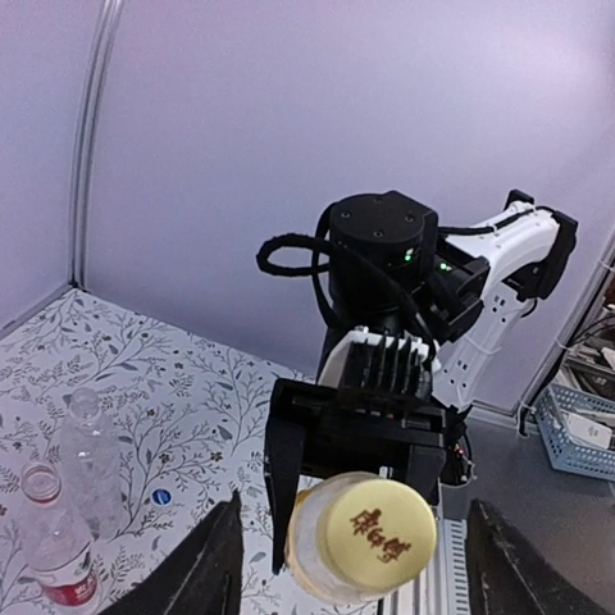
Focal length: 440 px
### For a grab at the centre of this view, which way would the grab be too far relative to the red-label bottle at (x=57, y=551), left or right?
Right

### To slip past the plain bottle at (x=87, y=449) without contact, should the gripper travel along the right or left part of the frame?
Right

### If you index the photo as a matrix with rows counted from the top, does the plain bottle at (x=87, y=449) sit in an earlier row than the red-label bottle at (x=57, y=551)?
Yes

